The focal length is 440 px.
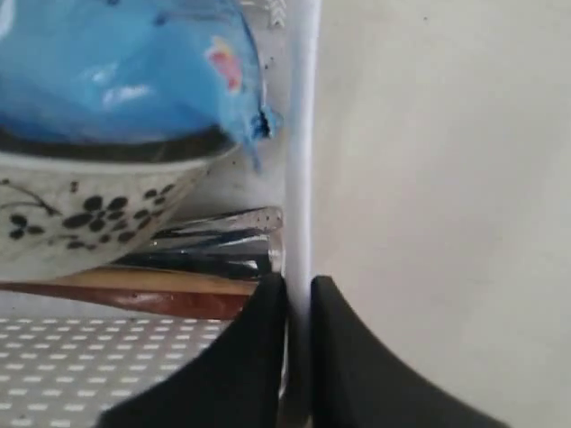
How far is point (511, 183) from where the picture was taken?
0.598 feet

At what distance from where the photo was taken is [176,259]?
19.7cm

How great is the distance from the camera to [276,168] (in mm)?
195

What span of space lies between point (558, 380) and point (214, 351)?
6.69 inches

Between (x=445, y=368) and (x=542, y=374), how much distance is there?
4.0cm

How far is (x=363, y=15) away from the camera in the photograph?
0.18 m

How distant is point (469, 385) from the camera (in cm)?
18.7

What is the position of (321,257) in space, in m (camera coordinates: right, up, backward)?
(0.015, -0.018, -0.185)

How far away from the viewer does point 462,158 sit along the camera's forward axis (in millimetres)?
182

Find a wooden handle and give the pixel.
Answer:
(133, 295)

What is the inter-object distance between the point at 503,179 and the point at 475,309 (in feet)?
0.18

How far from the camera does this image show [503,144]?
0.596 feet

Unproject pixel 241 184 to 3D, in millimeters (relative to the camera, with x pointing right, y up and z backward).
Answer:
(-19, 13, -196)

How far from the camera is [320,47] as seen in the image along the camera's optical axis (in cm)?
18.2
